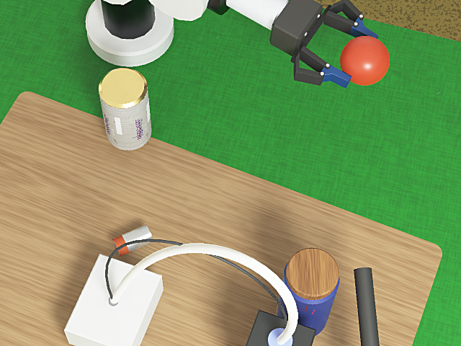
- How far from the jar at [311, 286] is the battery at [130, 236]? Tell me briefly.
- Straight line: 0.3 m.
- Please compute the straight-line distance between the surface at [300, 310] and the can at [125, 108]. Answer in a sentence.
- That's roughly 0.4 m.
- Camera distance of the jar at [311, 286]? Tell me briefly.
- Around 1.1 m.
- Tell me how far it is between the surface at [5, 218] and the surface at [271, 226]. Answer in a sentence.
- The distance is about 0.4 m.
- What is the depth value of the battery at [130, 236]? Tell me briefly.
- Depth: 1.3 m.
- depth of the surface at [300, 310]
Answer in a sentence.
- It's about 1.1 m away.
